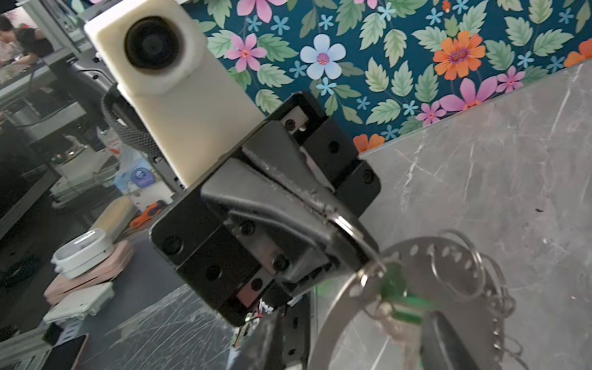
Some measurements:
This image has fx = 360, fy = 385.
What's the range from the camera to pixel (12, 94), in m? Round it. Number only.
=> 0.76
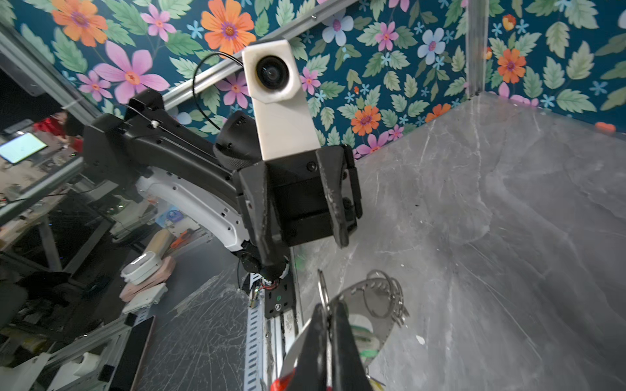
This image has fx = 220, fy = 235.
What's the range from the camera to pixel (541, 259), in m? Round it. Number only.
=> 0.35
